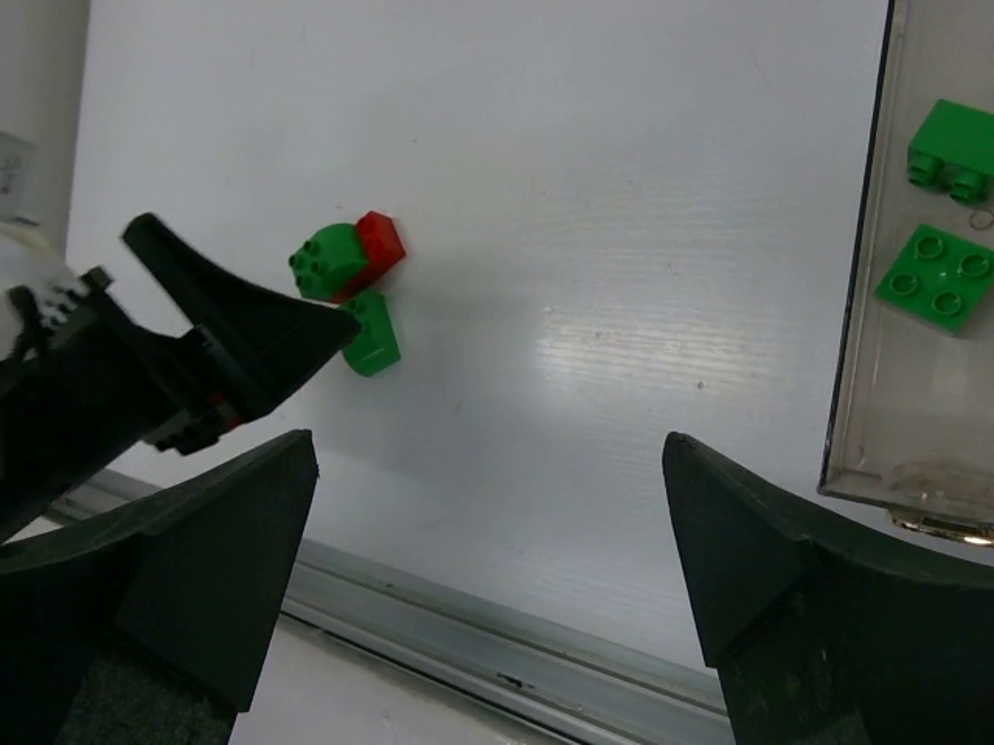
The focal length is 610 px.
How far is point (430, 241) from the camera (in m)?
0.389
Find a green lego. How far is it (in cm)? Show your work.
Location: (940, 275)
Edges: (918, 317), (957, 238)
Span in pixels = sqrt((957 - 918)**2 + (317 - 238)**2) = 88 px
Actual span ~ 3.2 cm
Depth = focal length * actual span / span in pixels = 610 * 3.2 / 88 = 22.2 cm
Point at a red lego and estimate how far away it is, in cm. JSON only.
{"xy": [378, 233], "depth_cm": 38.8}
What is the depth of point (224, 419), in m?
0.281
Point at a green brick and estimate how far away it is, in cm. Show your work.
Location: (330, 259)
Edges: (299, 287), (358, 234)
Span in pixels = sqrt((358 - 299)**2 + (287 - 234)**2) = 79 px
Actual span ~ 5.0 cm
Depth = focal length * actual span / span in pixels = 610 * 5.0 / 79 = 38.6 cm
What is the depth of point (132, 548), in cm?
7.9
